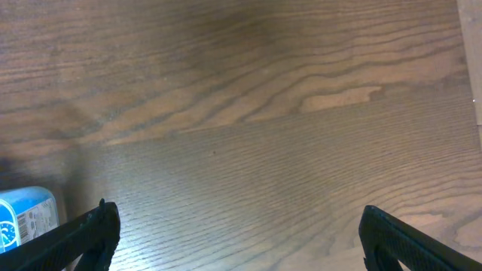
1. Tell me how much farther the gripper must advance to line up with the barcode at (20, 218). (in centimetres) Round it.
8
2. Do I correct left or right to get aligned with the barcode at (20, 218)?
left
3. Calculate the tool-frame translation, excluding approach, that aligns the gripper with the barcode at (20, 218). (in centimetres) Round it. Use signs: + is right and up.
[-17, -7]
